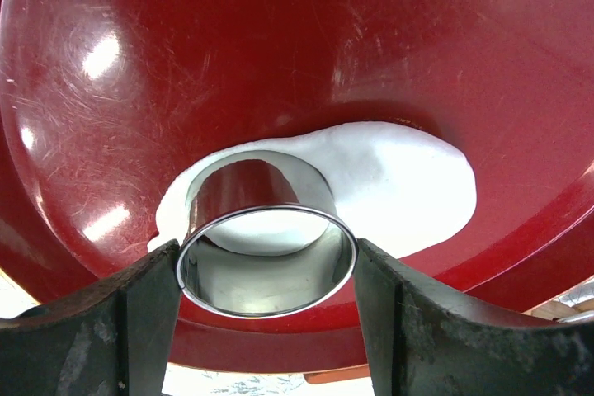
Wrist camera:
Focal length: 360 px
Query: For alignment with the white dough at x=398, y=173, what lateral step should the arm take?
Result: right by 0.050 m
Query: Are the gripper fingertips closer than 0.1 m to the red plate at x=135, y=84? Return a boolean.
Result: true
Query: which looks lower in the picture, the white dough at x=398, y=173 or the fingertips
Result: the fingertips
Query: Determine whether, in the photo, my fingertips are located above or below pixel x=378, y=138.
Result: below
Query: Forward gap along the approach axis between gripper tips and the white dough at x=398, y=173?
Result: 0.013 m
